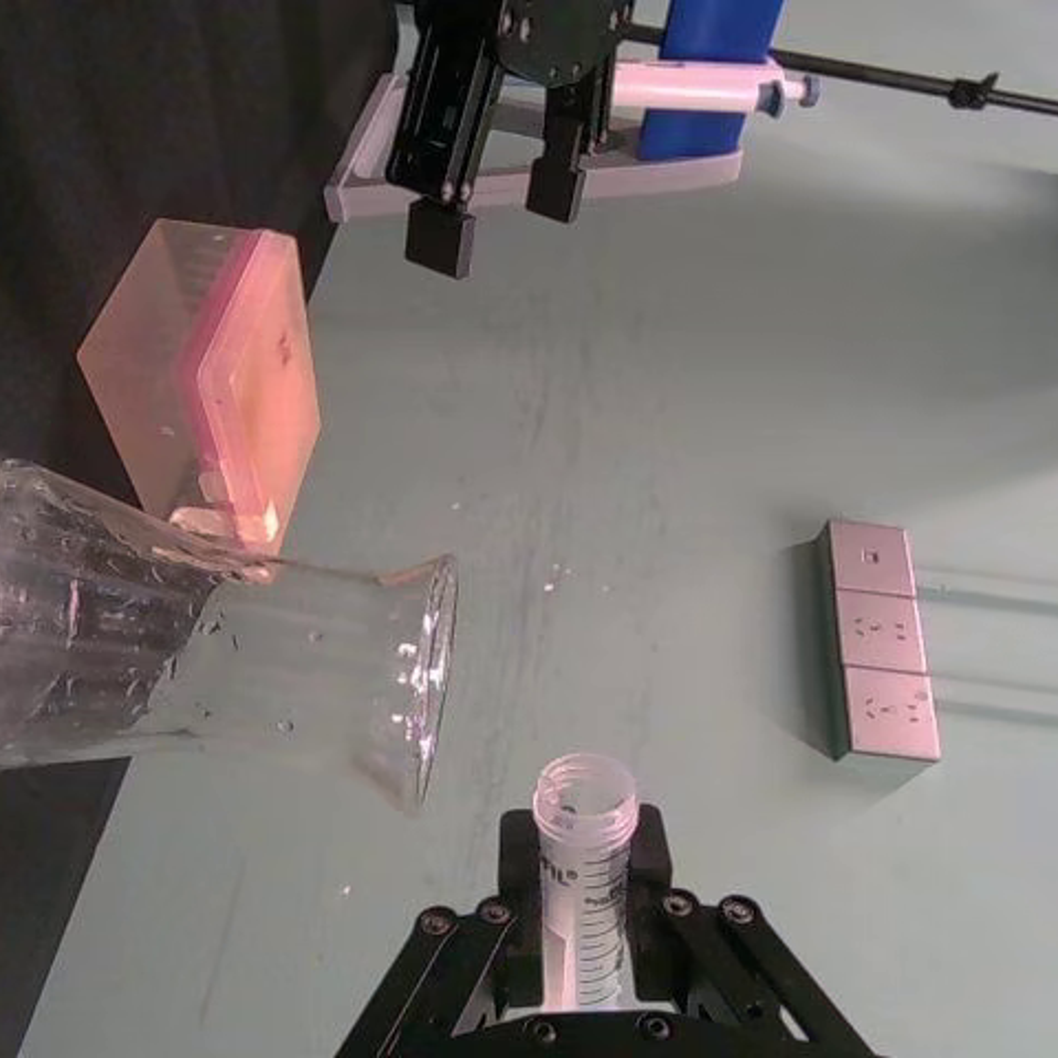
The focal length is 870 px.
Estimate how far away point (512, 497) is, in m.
0.920
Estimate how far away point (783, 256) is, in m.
1.183
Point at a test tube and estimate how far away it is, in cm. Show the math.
Pixel: (585, 794)
Edge pixels: (541, 882), (624, 882)
Size in pixels = 624 - 541 = 83 px
Physical size ≈ 1.4 cm
Distance = focal length · physical size / size in pixels = 870 · 1.4 / 83 = 14.7 cm
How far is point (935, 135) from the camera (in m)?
1.395
